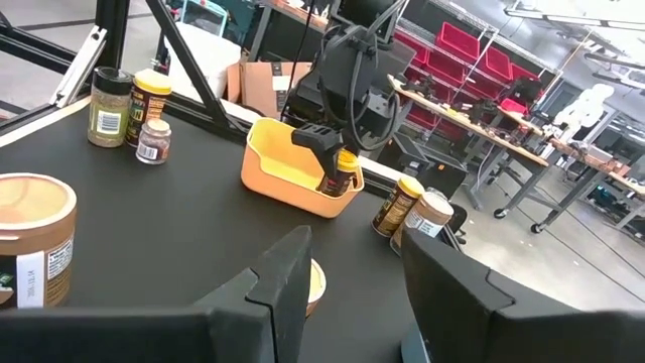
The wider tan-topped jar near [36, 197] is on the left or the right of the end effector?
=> Left
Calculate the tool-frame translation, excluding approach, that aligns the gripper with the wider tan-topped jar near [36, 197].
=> Left by 0.212 meters; down by 0.033 meters
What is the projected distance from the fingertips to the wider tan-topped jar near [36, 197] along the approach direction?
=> 0.113 meters
